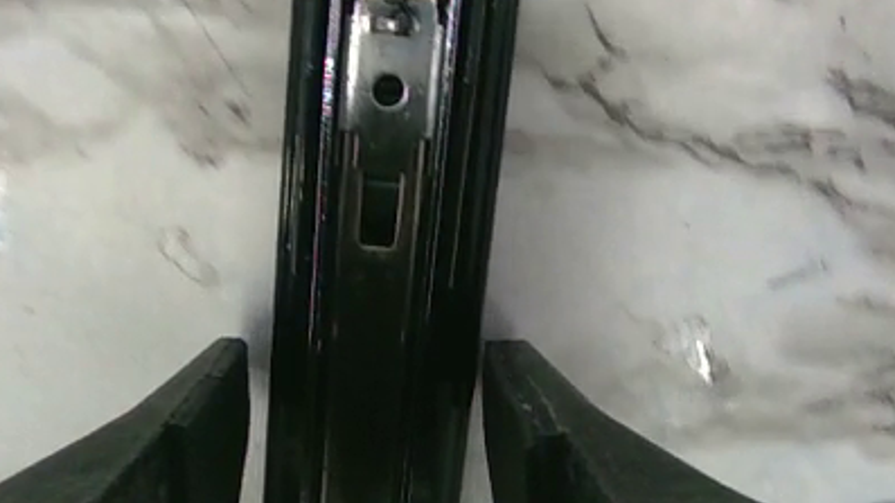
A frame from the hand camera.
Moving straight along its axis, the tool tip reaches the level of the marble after one centimetre.
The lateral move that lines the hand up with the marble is seven centimetres right.
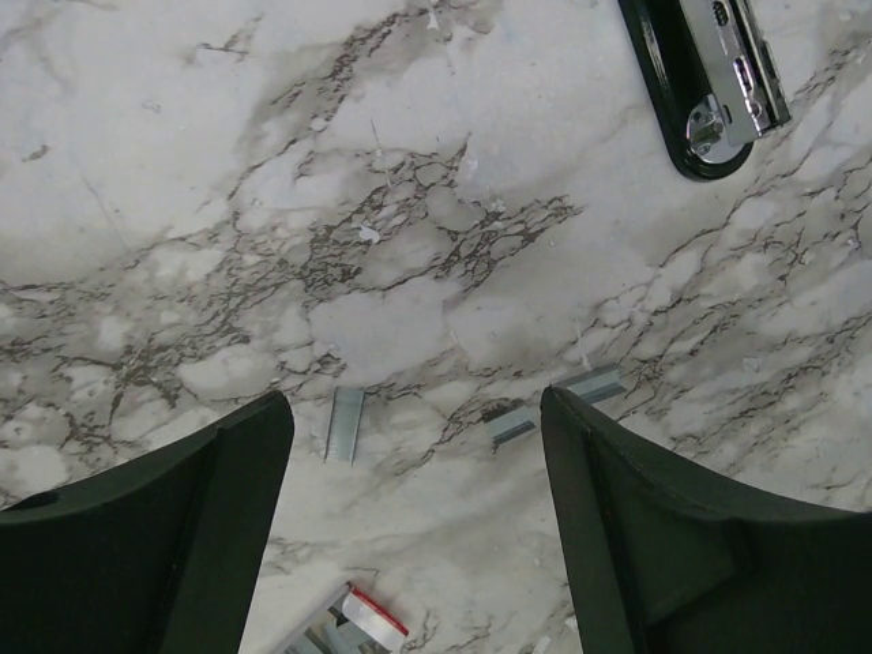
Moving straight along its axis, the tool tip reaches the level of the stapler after thirteen centimetres.
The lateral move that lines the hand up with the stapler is eleven centimetres right.
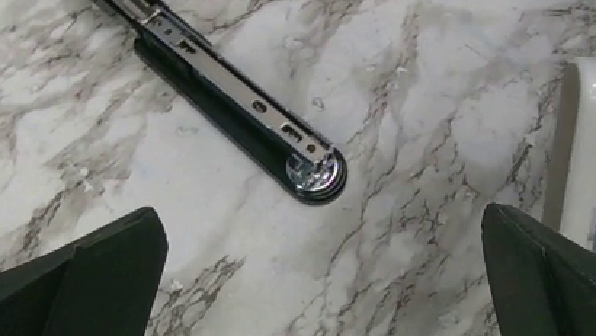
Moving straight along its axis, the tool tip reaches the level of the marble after thirteen centimetres.
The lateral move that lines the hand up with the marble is seventeen centimetres left.
